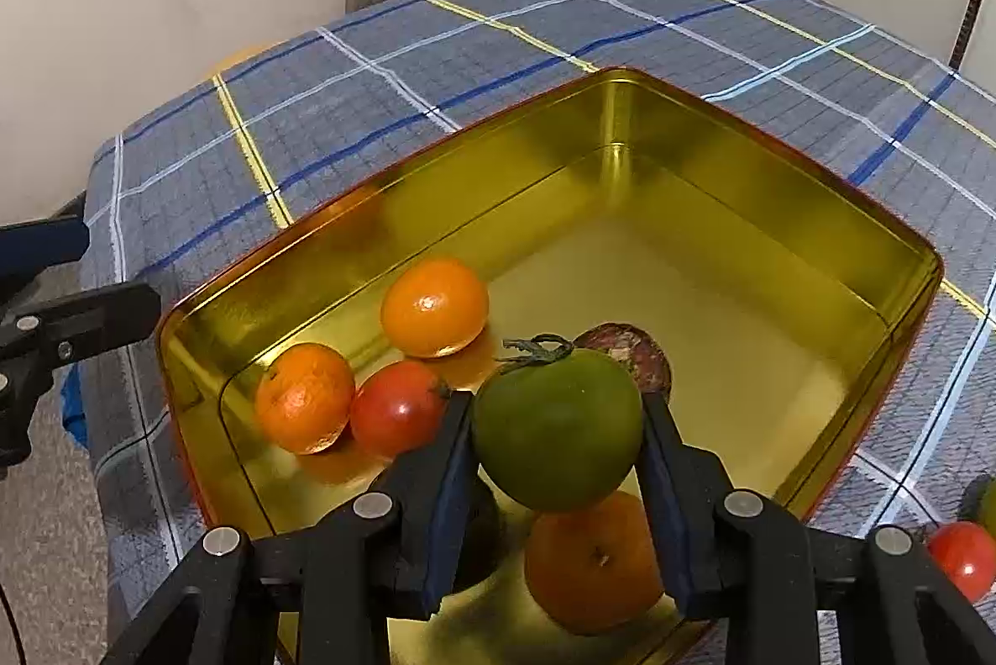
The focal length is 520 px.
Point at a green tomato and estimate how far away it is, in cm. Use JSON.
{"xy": [559, 425], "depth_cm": 9.5}
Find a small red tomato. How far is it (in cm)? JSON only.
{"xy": [401, 403], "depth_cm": 14.7}
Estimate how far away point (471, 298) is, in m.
0.175
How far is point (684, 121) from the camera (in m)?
0.225
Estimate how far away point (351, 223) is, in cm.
18.6
